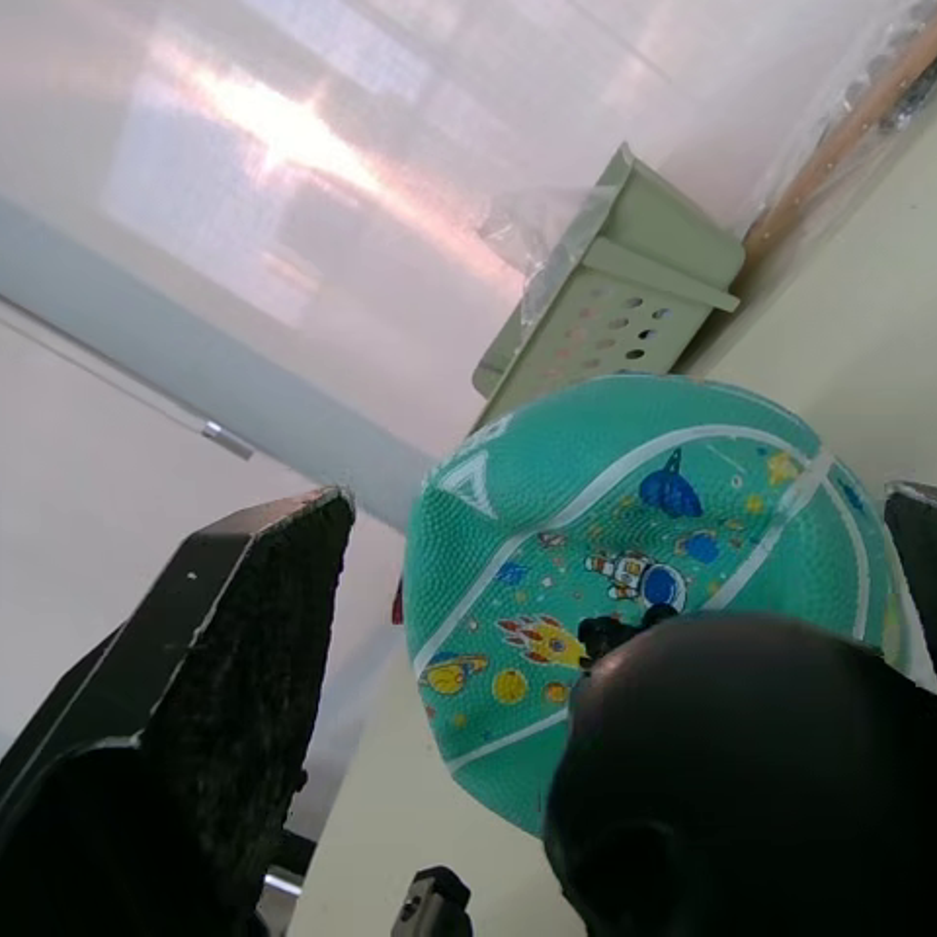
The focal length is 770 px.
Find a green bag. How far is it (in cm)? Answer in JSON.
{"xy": [629, 492], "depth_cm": 22.8}
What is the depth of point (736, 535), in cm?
21.9
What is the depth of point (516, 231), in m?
0.635
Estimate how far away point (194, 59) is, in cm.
80.7
